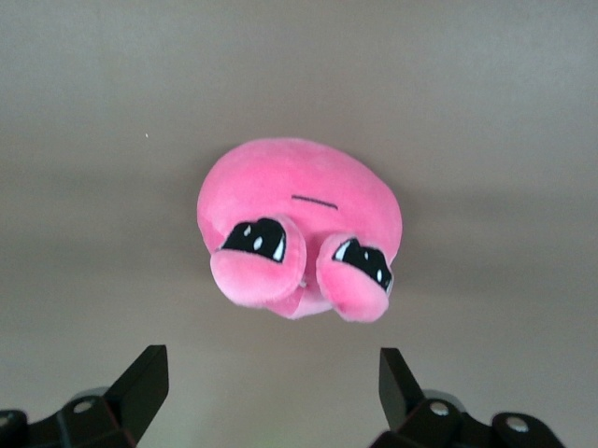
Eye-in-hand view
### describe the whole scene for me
A pink plush toy with two rounded, protruding eyes and a short dark line for a mouth rests on a plain greyish surface. Two black gripper fingers come in from the bottom left and bottom right corners. Nothing else is lying around it.

### I want to know how far the toy at x=308, y=201 is from the camera. In metres, please.
0.263 meters

### Along the viewing direction, how far away is the point at x=577, y=72? In metres, please.
0.355 meters

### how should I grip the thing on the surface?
Gently around its soft, rounded body.

### please estimate depth for the point at x=116, y=212
In metres, please.
0.407 meters

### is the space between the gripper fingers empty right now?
Yes, nothing's held.

### Depth to the point at x=240, y=277, please. In metres, please.
0.217 meters

